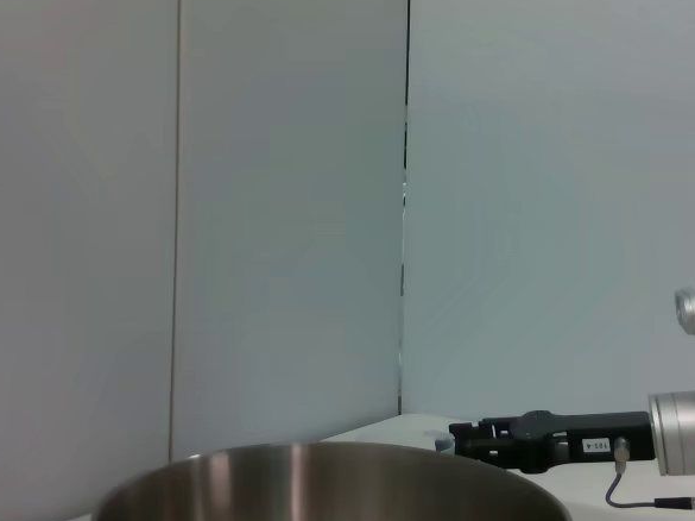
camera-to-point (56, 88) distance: 54.7 centimeters.
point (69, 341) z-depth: 56.1 centimeters.
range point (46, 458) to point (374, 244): 47.9 centimeters.
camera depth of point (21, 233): 52.7 centimeters.
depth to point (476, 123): 91.0 centimeters.
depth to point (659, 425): 47.0 centimeters.
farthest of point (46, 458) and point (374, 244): Point (374, 244).
